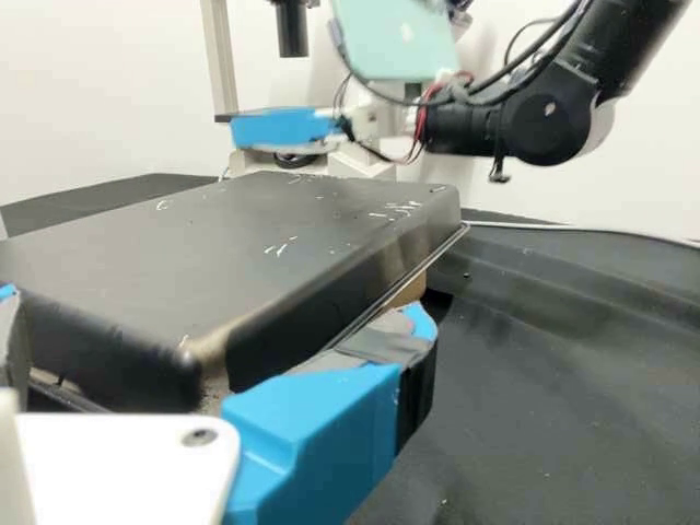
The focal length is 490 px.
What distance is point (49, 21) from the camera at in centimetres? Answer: 105.0 centimeters
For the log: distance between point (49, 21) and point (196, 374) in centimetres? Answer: 116.2 centimeters
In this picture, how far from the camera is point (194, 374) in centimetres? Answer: 20.3 centimeters
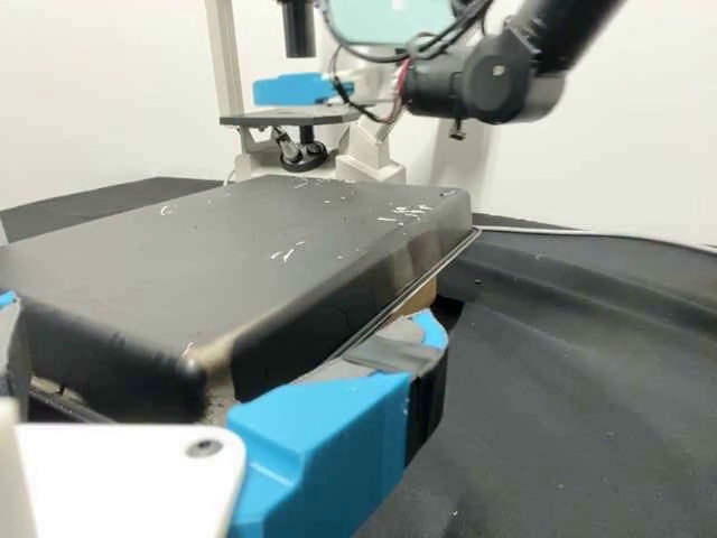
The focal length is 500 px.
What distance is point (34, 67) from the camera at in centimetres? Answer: 108.4 centimeters
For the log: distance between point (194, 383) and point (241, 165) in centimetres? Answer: 55.9 centimeters
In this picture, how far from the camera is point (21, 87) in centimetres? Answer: 109.6 centimeters
